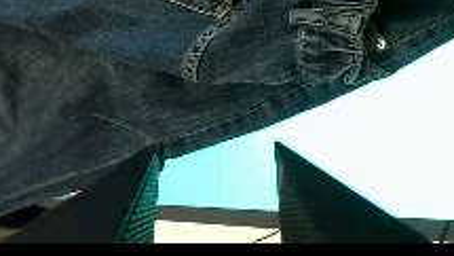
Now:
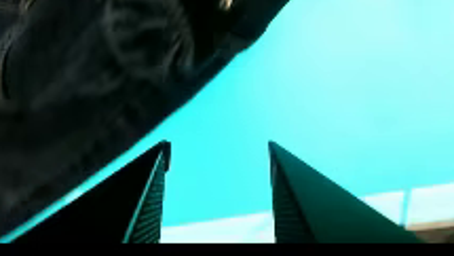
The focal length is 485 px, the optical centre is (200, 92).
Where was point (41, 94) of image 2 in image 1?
[225, 76]
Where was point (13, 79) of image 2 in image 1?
[207, 62]
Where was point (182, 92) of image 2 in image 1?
[321, 95]
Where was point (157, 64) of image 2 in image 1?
[328, 75]
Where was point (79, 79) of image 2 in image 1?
[261, 72]
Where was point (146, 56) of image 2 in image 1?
[322, 68]
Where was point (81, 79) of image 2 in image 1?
[263, 73]
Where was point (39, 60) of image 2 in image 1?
[233, 53]
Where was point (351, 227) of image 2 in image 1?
on the gripper
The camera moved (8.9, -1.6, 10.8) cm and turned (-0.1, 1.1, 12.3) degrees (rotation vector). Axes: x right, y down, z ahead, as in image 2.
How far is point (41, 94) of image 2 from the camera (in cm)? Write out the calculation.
In image 1: (225, 76)
Lens distortion: small
With the camera's turn undone = (225, 76) rotated by (0.1, -1.1, -12.3) degrees = (212, 71)
Shift in x = 212 - 41 = 171 px
Pixels from centre = 212 - 200 = 12 px
Depth = (focal length * move right - pixels from centre * move ahead) / shift = (485 * 8.9 - 12 * 10.8) / 171 = (4316.5 - 129.6) / 171 = 4186.9 / 171 = 24.5 cm
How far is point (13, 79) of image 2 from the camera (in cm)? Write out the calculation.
In image 1: (207, 62)
Lens distortion: small
With the camera's turn undone = (207, 62) rotated by (0.1, -1.1, -12.3) degrees = (191, 61)
Shift in x = 191 - 13 = 178 px
Pixels from centre = 191 - 200 = -9 px
Depth = (focal length * move right - pixels from centre * move ahead) / shift = (485 * 8.9 - (-9) * 10.8) / 178 = (4316.5 - (-97.2)) / 178 = 4413.7 / 178 = 24.8 cm
